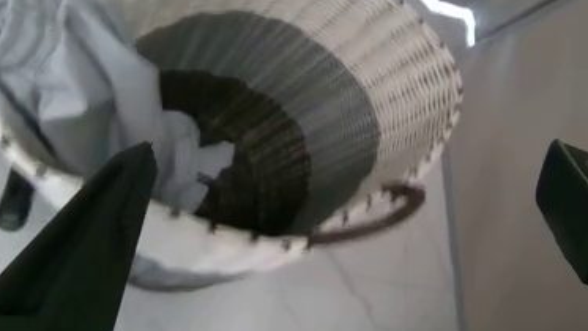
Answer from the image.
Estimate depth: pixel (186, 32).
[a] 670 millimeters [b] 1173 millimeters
a
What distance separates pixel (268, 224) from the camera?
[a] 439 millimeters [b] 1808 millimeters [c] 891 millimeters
c
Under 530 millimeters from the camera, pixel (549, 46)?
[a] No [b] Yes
a
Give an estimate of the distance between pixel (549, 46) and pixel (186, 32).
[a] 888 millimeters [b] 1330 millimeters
a
